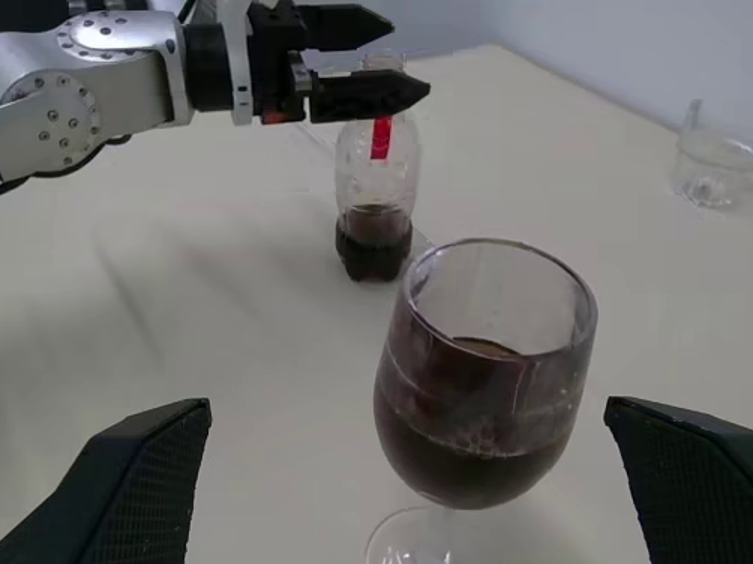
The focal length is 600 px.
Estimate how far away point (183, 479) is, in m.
0.09
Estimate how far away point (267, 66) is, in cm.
33.5
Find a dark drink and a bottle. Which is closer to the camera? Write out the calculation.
Dark drink: at (375, 233), depth: about 43.2 cm
Bottle: at (378, 150), depth: about 38.9 cm
Comparison: 38.9 < 43.2
Closer: bottle
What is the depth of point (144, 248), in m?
0.49
